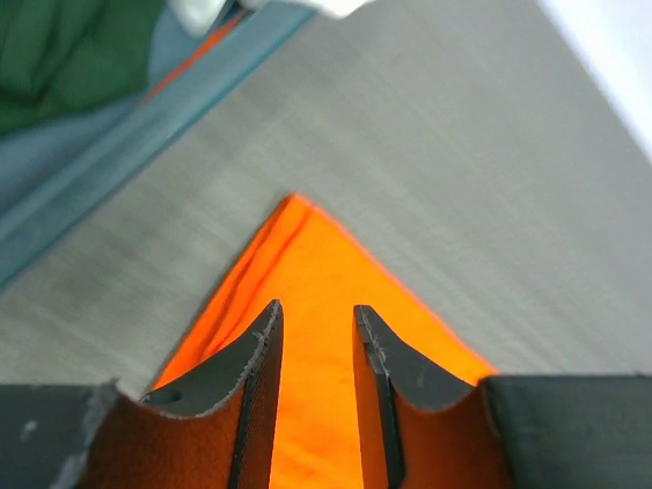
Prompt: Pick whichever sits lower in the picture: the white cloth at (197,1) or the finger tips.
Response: the finger tips

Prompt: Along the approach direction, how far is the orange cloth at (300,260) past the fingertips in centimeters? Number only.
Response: 8

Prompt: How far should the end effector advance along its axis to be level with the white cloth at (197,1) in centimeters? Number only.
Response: 10

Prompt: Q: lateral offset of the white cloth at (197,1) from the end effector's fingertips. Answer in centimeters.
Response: left 5

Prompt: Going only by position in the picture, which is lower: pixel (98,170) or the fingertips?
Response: the fingertips

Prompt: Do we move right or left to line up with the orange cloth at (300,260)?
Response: left

